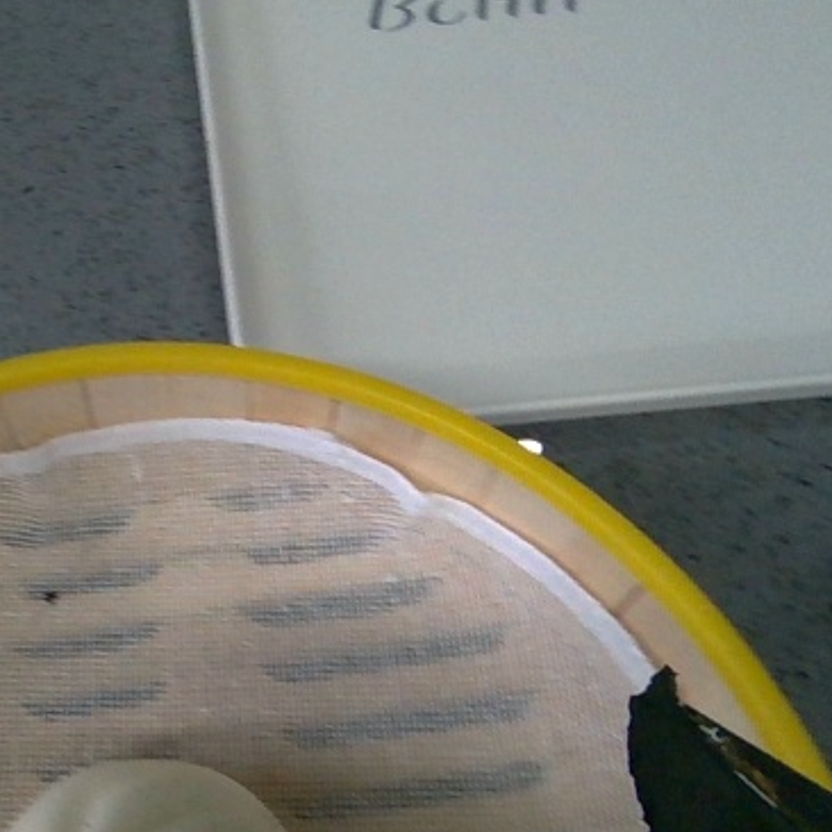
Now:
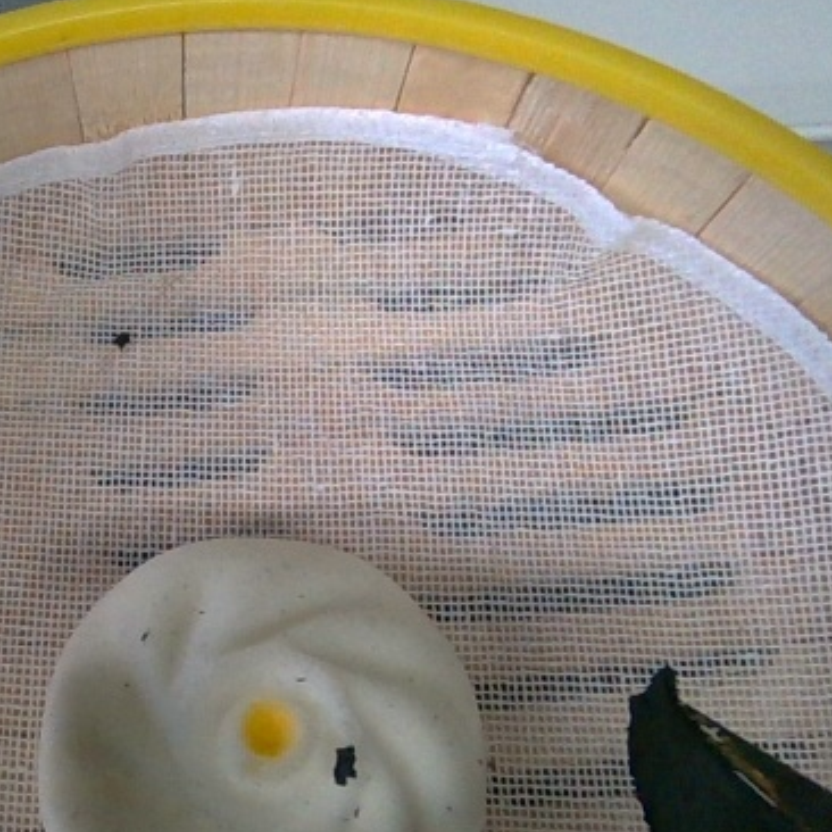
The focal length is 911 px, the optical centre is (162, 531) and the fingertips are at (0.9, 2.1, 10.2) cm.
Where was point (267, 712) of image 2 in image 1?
out of view
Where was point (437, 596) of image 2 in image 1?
[302, 799]
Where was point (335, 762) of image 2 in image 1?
out of view
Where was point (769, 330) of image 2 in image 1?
[539, 577]
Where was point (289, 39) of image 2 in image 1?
[160, 379]
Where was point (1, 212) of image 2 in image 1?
out of view
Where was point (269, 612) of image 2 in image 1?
[135, 824]
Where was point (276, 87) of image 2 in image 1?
[158, 406]
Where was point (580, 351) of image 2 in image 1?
[412, 591]
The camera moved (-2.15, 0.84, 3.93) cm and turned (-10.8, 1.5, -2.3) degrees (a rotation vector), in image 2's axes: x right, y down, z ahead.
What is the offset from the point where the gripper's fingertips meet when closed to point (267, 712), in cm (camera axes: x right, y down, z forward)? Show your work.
Match in image 1: out of view, so can't triangulate
Depth by eye: about 9.8 cm
Right of the camera = (x - centre x) * depth / focal length = (267 - 162) * 9.8 / 911 = 1.1 cm
Down from the camera = (y - centre y) * depth / focal length = (712 - 531) * 9.8 / 911 = 1.9 cm
Offset = (right, down, depth) - fingertips = (1.1, 1.9, 9.8) - (0.9, 2.1, 10.2) = (0.2, -0.2, -0.4) cm
Is that point where the fingertips would close? yes
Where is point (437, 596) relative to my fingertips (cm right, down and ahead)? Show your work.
Match in image 1: (302, 799)
Lens distortion: small
Without the rotation = (302, 799) rotated by (10.8, -1.5, 2.3) degrees = (266, 624)
Disparity in x = 266 - 437 = -171 px
Pixels from centre = 266 - 162 = 104 px
Depth = (focal length * move right - pixels from centre * move ahead) / disparity = (911 * (-2.15) - 104 * 3.93) / (-171) = (-1958.65 - 408.72) / (-171) = -2367.37 / (-171) = 13.8 cm
Right of the camera = (x - centre x) * depth / focal length = (437 - 162) * 13.8 / 911 = 4.2 cm
Down from the camera = (y - centre y) * depth / focal length = (596 - 531) * 13.8 / 911 = 1.0 cm
Offset = (right, down, depth) - fingertips = (4.2, 1.0, 13.8) - (0.9, 2.1, 10.2) = (3.3, -1.1, 3.6) cm
Is that point where the fingertips would close? no
